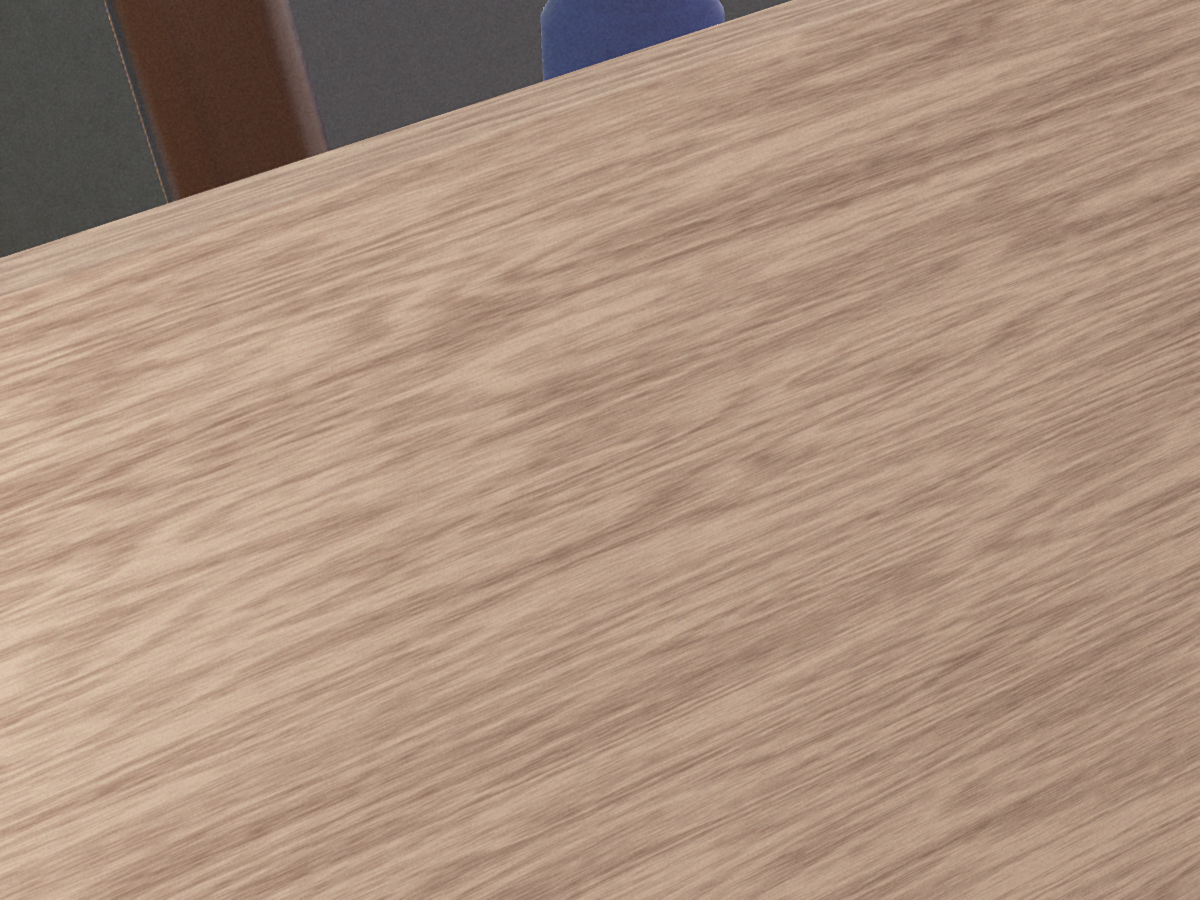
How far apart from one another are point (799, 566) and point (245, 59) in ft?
1.015

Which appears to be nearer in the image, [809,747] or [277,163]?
[809,747]

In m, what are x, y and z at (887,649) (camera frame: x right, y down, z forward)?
(0.091, 0.063, 1.138)

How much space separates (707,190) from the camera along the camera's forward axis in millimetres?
1015

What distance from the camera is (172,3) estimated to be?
1.255 metres

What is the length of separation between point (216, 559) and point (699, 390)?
0.548 ft

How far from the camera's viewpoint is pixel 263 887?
3.289 ft

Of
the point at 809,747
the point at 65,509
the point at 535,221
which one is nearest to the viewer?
the point at 65,509

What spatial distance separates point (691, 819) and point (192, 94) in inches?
13.36

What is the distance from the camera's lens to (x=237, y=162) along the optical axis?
1.286 m

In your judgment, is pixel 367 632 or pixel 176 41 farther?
pixel 176 41

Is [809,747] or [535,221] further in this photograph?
[809,747]

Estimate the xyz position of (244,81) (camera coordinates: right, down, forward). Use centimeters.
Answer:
(-12.7, -13.1, 127.4)

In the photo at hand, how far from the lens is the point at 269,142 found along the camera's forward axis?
128.7cm

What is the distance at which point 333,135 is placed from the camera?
8.802 ft

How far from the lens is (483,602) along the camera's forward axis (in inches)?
40.04

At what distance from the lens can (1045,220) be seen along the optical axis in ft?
3.648

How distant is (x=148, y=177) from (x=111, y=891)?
178.1 cm

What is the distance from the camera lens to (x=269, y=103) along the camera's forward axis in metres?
1.281

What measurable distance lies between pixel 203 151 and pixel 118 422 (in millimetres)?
386

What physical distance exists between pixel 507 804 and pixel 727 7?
189.9cm

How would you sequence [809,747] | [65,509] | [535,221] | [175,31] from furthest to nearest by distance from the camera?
[175,31], [809,747], [535,221], [65,509]

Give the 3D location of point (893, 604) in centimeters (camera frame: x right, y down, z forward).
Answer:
(9.3, 4.9, 113.2)
